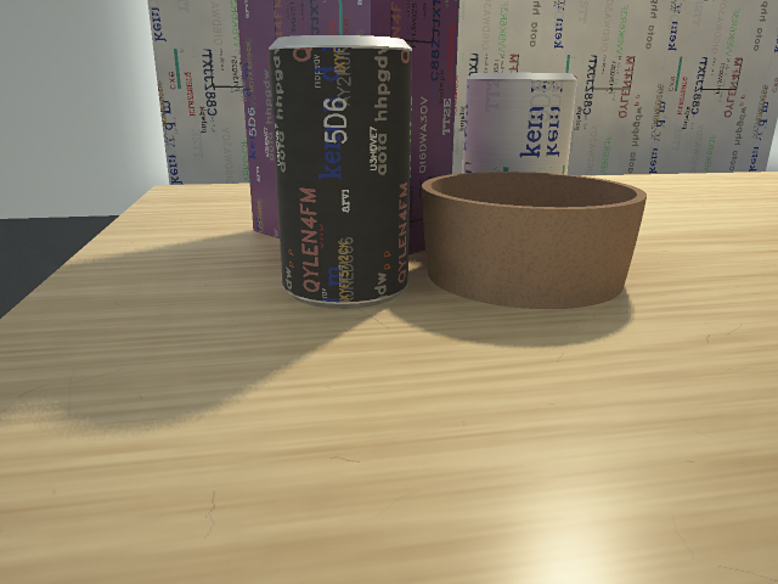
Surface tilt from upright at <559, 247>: 5°
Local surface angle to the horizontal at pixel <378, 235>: 90°
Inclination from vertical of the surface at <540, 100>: 0°
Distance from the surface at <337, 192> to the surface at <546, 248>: 4 in
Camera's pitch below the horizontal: 20°
